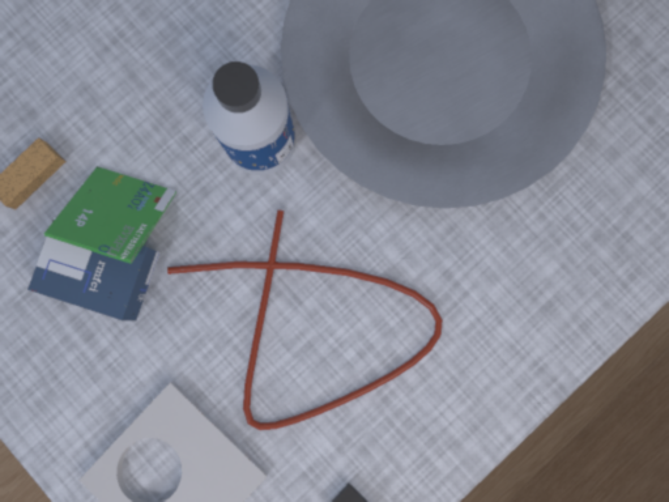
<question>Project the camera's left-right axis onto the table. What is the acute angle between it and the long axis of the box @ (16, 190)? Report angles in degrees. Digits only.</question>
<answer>45</answer>
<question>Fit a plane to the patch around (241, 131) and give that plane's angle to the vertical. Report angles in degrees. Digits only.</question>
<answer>33</answer>
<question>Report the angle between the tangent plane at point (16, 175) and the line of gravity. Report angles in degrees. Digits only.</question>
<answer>90</answer>
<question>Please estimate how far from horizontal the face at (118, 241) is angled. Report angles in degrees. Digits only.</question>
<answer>35</answer>
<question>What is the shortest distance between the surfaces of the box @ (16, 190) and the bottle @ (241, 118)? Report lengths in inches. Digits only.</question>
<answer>5.2</answer>
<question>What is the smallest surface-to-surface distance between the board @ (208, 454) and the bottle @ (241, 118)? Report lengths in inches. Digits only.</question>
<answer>7.0</answer>
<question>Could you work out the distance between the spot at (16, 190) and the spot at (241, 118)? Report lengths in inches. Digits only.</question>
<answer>8.4</answer>
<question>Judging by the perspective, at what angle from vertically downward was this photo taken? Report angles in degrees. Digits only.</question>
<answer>7</answer>
